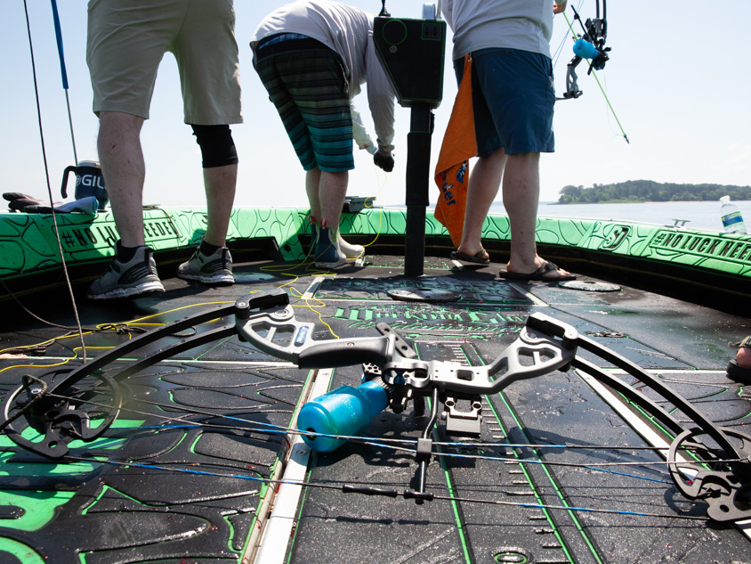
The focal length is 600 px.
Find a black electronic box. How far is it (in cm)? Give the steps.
Pixel: (413, 58)
Edges: (399, 20), (430, 107)
Size in the image = sqrt((430 - 399)**2 + (107 - 20)**2) = 92 px
True size ~ 34.4 cm
Distance = focal length * true size / size in the image = 600 * 34.4 / 92 = 224.3 cm
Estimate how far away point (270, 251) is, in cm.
288.2
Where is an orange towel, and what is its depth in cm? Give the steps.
Pixel: (456, 160)
Edges: (453, 242), (467, 56)
Size in the image = sqrt((467 - 453)**2 + (242 - 56)**2) = 187 px
True size ~ 78.3 cm
Distance = focal length * true size / size in the image = 600 * 78.3 / 187 = 251.2 cm
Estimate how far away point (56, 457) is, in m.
0.842
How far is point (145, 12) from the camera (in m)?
1.657
